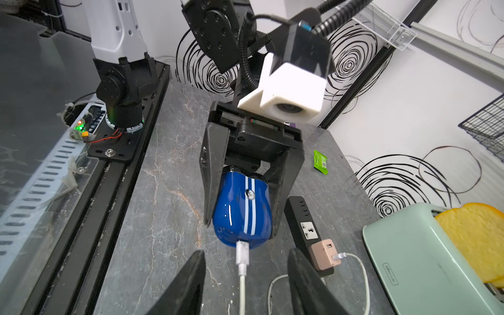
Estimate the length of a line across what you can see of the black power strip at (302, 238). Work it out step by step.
Real size ~ 5.8 cm
Opposite edges: (294, 242), (318, 232)
Size in the image = sqrt((318 - 294)**2 + (242 - 232)**2) = 26 px
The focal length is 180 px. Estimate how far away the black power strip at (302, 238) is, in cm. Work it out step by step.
Depth = focal length * real size / size in the image = 180 * 5.8 / 26 = 40.2 cm
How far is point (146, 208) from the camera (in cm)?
30.9
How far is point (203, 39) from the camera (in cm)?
20.3
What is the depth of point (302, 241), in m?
0.37
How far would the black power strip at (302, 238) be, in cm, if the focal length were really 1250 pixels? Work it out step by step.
Depth = focal length * real size / size in the image = 1250 * 5.8 / 26 = 278.8 cm
